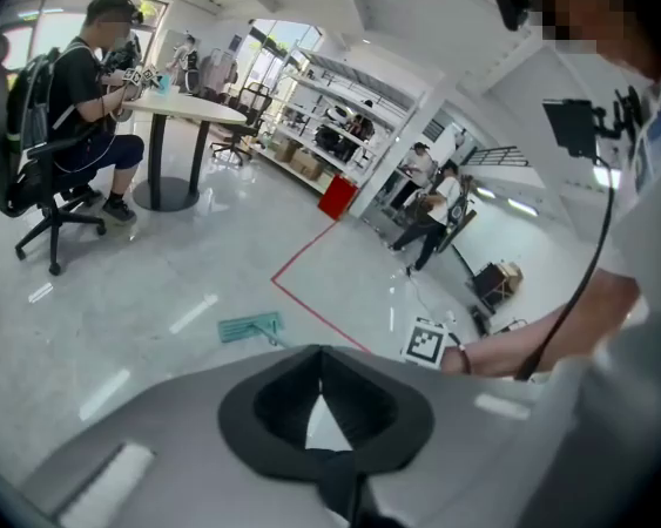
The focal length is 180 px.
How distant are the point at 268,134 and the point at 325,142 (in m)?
0.861

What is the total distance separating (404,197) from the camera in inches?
105.66

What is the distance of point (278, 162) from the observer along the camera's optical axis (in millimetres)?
2083

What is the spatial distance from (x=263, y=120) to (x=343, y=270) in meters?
2.165

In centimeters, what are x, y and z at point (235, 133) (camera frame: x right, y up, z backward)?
(-114.8, 163.9, -172.1)

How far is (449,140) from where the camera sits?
3.145 m

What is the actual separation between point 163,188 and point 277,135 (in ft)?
5.897

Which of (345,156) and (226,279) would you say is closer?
(226,279)

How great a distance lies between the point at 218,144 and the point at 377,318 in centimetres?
272.2

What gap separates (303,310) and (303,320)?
69 millimetres

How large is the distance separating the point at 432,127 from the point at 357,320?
180.90 inches

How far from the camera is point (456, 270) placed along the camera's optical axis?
11.104 feet

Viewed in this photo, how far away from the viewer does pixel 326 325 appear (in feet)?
3.415

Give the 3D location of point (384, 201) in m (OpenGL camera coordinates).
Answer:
(0.823, 0.948, -2.564)

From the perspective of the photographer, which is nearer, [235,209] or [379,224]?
[235,209]

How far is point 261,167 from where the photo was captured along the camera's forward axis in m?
2.099

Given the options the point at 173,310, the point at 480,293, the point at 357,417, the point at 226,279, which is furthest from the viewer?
the point at 480,293

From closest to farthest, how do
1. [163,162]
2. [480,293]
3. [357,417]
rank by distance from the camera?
[357,417]
[163,162]
[480,293]

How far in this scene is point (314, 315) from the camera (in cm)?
104.3

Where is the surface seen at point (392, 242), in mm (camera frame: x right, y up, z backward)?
(924, 322, -2567)

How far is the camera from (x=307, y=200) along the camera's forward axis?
2077mm

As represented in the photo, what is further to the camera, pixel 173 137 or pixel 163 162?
pixel 173 137

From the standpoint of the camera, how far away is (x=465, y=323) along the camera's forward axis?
2240 mm
